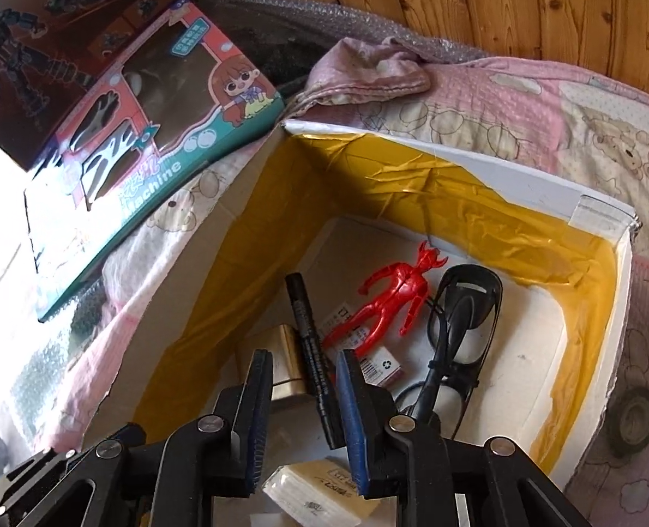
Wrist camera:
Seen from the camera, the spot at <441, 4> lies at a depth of 30.8 cm.
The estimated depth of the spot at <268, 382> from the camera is 10.0 cm.
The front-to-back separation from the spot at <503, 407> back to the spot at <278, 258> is 7.1 cm.
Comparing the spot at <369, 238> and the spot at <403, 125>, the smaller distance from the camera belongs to the spot at <369, 238>.
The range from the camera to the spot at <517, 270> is 21.0 cm.
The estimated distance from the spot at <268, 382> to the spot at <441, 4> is 44.8 cm.
